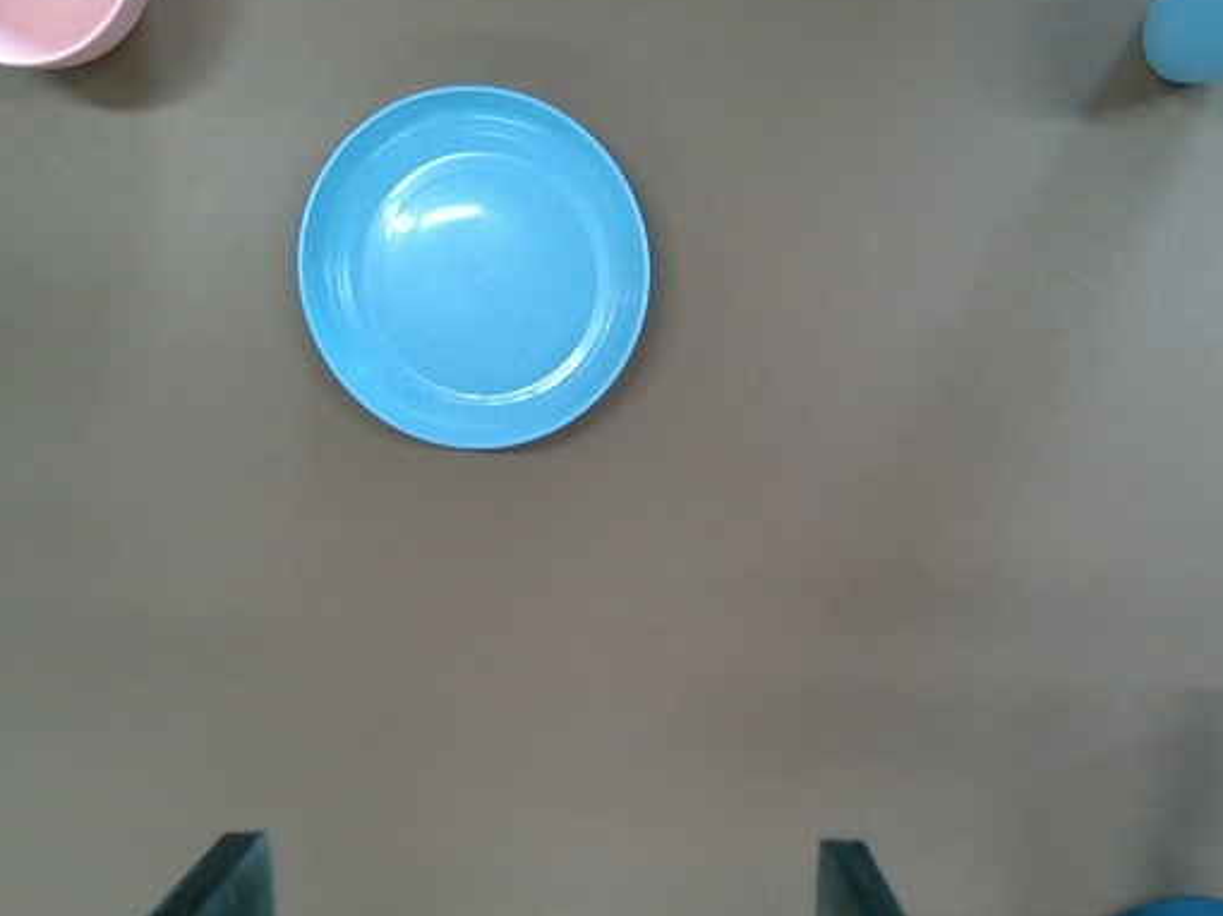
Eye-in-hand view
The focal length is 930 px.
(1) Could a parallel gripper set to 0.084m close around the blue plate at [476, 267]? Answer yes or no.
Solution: No.
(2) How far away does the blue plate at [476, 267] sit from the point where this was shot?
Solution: Somewhere near 54.0cm.
